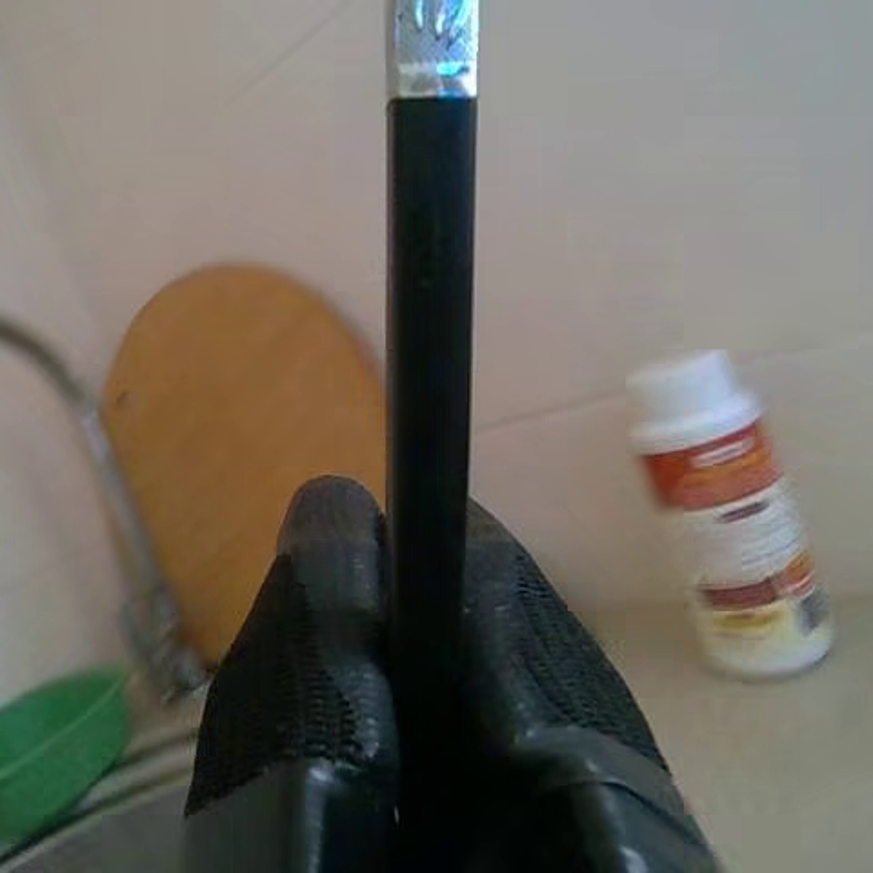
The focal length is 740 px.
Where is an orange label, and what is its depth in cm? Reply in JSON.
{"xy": [728, 468], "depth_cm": 29.3}
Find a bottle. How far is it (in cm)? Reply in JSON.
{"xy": [761, 610], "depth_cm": 29.8}
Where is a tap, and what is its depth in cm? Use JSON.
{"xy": [150, 617], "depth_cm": 52.3}
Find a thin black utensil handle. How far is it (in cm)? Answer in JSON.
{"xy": [433, 131], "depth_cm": 6.0}
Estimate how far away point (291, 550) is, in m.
0.077
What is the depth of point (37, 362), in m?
0.486
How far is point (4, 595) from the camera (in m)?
0.542
